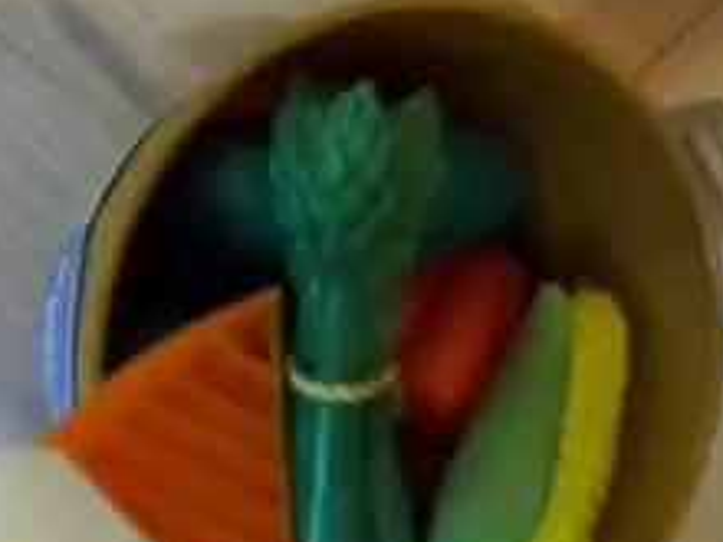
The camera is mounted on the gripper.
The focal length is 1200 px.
**Question:** From where this photo was taken, how far away is the green asparagus-shaped toy vegetable near x=346, y=310, in millimeters? A rough figure will do.
**Answer:** 249 mm

**Question:** Estimate the camera's range to the point at x=599, y=339. Measure in millimeters. A rough figure will do.
**Answer:** 285 mm

**Question:** Please determine how far apart the point at x=708, y=435 and the green asparagus-shaped toy vegetable near x=346, y=310 are. Measure in millimeters. A rough figure will do.
**Answer:** 88 mm

**Question:** Check whether the point at x=234, y=24 lies at a greater depth than the point at x=399, y=504. Write 1 for yes and 0 for no.
**Answer:** 1

**Question:** I'd like the distance from the camera to the point at x=205, y=188. Measure in millimeters. A rough figure will do.
**Answer:** 261 mm

**Question:** Depth to the point at x=639, y=330, please. Measure in millimeters. A rough figure will do.
**Answer:** 288 mm

**Question:** The point at x=244, y=123 is how far from the camera, in millimeters? A rough figure will do.
**Answer:** 269 mm

